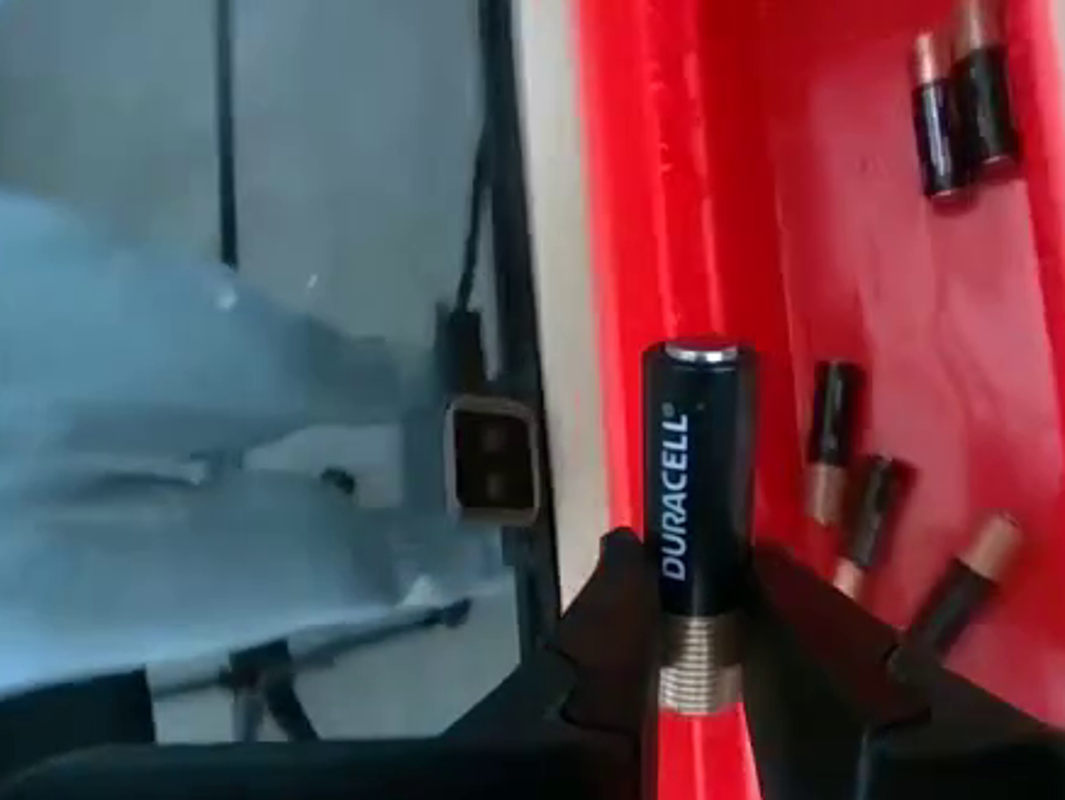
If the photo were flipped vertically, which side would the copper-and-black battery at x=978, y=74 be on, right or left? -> right
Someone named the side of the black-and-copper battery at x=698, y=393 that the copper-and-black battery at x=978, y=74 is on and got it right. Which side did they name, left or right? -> right
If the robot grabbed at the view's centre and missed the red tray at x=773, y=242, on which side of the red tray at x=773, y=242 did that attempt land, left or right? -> left
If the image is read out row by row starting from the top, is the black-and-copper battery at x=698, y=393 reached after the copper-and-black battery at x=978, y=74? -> yes
